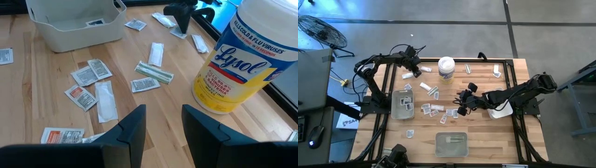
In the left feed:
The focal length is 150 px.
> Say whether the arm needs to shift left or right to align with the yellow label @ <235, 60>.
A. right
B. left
A
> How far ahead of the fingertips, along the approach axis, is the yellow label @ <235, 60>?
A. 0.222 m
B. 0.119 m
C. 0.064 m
B
